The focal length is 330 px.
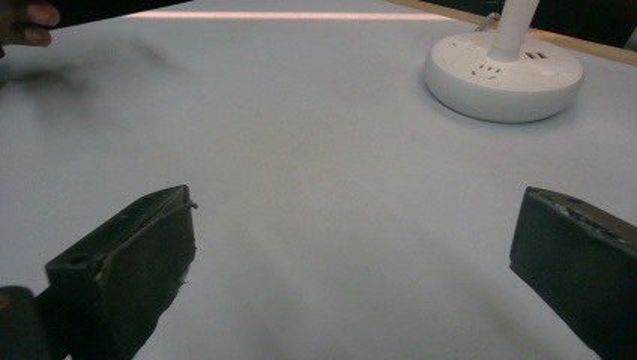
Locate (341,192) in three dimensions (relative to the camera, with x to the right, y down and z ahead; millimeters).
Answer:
(15, 8, 206)

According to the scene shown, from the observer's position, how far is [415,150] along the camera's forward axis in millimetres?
233

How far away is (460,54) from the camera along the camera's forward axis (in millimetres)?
276

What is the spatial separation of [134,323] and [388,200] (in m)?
0.159

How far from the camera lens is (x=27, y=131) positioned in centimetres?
26.7

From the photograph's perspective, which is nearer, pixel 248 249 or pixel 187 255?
pixel 187 255

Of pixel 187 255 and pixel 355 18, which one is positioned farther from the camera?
pixel 355 18

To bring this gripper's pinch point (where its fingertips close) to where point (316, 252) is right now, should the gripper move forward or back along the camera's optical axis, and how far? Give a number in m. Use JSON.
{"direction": "forward", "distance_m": 0.062}

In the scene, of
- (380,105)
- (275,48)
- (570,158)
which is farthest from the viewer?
(275,48)

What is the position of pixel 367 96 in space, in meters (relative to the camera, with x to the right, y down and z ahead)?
(0.044, -0.073, 0.289)

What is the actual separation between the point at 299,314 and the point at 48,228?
16.1 centimetres

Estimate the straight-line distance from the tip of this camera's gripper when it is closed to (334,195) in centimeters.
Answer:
9.2

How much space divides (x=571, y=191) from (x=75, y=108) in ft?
1.281

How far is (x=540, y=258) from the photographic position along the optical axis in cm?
8.3

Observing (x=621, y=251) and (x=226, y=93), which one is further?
(x=226, y=93)

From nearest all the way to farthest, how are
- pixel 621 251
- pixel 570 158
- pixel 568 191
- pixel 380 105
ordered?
pixel 621 251
pixel 568 191
pixel 570 158
pixel 380 105

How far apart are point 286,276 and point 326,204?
5.3 centimetres

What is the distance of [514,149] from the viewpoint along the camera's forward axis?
0.230m

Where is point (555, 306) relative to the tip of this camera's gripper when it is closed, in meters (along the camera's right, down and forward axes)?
(0.049, 0.024, -0.034)

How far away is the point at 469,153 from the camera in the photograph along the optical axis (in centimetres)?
22.8

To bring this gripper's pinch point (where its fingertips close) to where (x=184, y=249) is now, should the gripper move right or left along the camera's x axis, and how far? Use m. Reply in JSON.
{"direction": "left", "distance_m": 0.042}

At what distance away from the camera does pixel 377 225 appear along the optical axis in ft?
0.610

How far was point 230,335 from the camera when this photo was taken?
0.145 meters

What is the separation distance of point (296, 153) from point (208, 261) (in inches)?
3.86

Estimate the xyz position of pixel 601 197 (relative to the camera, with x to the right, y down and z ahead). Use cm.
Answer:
(17.0, 1.1, 19.5)

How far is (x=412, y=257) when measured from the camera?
17.0 cm

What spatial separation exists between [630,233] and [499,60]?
23.8 centimetres
